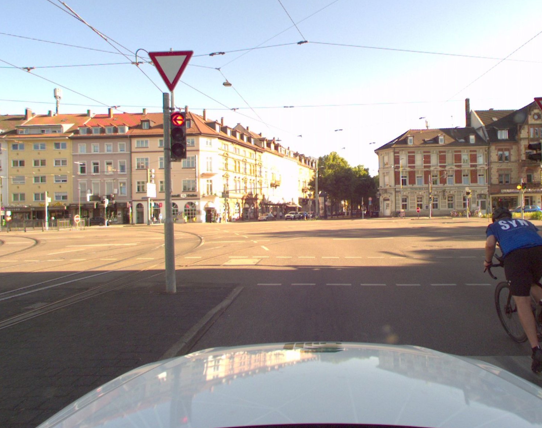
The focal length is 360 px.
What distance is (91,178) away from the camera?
6171 cm

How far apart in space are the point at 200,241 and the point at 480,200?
52.3 meters

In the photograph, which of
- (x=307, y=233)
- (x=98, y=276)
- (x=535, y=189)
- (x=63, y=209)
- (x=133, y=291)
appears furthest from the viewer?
(x=63, y=209)

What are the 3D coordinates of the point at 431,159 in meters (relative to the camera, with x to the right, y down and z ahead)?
(26.01, -8.70, 54.75)

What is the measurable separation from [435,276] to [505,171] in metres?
57.8

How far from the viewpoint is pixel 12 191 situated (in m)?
63.4

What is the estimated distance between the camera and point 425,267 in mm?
8589

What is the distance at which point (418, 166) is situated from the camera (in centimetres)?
5493

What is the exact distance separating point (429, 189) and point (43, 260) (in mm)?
54204

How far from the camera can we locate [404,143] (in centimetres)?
5583

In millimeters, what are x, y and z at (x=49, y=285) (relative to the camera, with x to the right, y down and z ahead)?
(-4340, 1393, 7621)

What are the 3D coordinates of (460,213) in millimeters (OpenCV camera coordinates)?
(27871, -140, 49349)

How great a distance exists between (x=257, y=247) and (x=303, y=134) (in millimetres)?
8588

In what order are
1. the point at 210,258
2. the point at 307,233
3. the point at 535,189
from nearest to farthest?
the point at 210,258, the point at 307,233, the point at 535,189

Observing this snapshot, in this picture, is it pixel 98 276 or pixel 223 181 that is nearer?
pixel 98 276

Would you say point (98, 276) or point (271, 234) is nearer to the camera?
point (98, 276)

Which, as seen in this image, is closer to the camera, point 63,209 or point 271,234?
point 271,234

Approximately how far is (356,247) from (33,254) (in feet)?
38.0

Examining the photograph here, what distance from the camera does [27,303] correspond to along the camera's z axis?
243 inches

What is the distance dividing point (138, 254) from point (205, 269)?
4.85 m

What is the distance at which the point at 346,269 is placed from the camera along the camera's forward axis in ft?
27.9

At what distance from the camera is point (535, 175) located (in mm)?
52146

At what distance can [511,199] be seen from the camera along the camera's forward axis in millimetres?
53214
